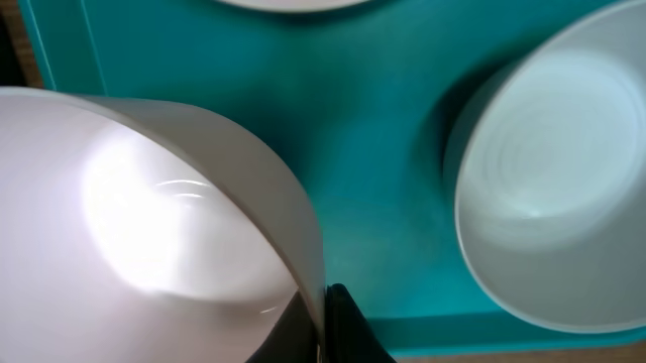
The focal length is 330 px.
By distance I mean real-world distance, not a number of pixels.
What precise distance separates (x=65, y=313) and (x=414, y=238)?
152mm

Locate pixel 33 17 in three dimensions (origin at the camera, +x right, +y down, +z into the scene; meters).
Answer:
(-0.116, -0.066, 0.130)

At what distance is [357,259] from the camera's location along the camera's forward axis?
0.174 metres

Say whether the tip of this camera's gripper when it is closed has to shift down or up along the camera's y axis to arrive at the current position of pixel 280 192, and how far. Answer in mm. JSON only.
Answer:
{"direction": "up", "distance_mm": 31}

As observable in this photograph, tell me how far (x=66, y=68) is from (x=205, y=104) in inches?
2.33

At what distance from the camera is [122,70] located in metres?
0.147

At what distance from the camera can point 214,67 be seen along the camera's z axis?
5.74 inches

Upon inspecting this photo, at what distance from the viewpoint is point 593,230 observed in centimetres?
15.7

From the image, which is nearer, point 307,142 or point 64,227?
point 64,227

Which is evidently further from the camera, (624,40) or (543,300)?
(543,300)

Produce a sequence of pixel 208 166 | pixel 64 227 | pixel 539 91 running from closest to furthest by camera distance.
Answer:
pixel 208 166 → pixel 64 227 → pixel 539 91

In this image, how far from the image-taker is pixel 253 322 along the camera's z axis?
0.136m

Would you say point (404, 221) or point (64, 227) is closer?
point (64, 227)

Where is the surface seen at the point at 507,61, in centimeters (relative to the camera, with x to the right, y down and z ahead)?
(8.1, -5.4, 14.4)

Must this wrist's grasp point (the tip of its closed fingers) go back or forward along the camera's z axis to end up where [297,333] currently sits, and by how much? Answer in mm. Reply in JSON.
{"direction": "back", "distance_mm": 31}

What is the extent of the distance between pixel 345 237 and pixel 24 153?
13.0 cm

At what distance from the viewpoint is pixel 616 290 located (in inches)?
5.54

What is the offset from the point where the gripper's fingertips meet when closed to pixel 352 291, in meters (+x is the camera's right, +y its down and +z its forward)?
(0.017, 0.026, 0.085)

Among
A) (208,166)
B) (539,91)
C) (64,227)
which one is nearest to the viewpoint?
(208,166)

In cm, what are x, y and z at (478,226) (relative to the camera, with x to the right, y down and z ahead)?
(7.5, 2.1, 15.8)

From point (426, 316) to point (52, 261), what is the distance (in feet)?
0.578

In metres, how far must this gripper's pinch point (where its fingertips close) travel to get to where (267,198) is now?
0.036

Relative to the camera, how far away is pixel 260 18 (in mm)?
140

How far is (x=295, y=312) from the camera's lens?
2.88 inches

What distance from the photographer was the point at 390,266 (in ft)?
0.574

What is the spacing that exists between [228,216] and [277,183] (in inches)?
2.02

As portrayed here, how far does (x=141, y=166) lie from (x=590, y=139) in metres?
0.195
